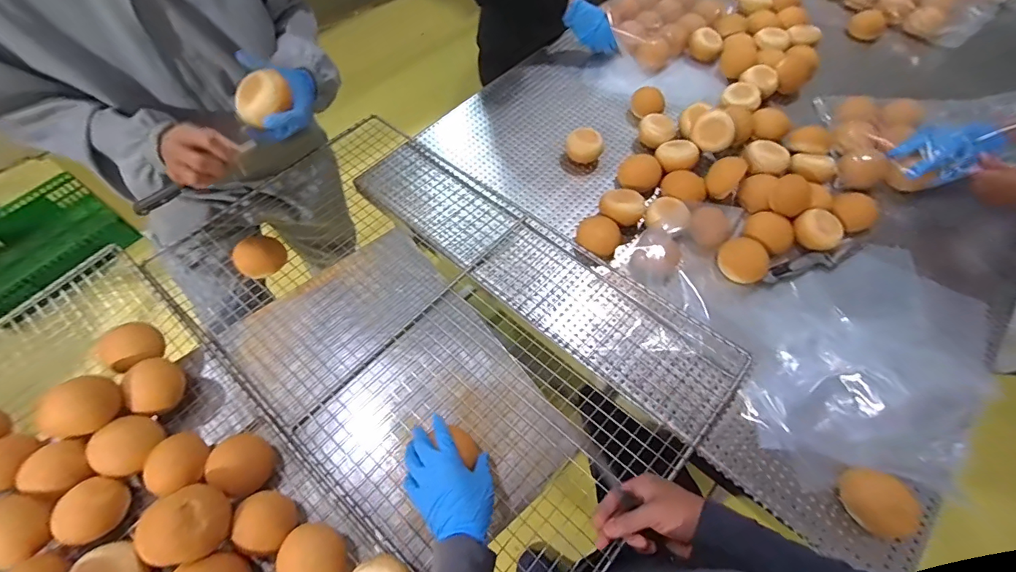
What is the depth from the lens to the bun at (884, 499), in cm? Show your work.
Opposite edges: (846, 469), (914, 534)
Actual size across the view ≈ 12.2 cm
Size in pixels = √((914 - 846)² + (534 - 469)²) = 94 px
Focal length ≈ 430 px
Distance from the camera = focal length · actual size / size in pixels = 430 · 12.2 / 94 = 55.8 cm
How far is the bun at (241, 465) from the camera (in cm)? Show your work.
Opposite edges: (261, 437), (225, 494)
Actual size across the view ≈ 9.1 cm
Size in pixels = √((261 - 225)² + (494 - 437)²) = 67 px
Distance from the camera = focal length · actual size / size in pixels = 430 · 9.1 / 67 = 58.4 cm
